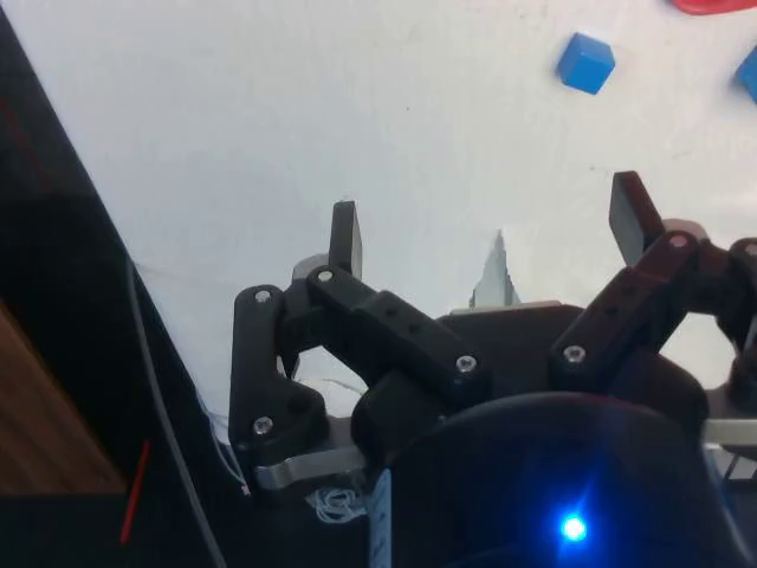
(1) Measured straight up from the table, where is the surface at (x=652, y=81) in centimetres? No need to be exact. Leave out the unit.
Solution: 0
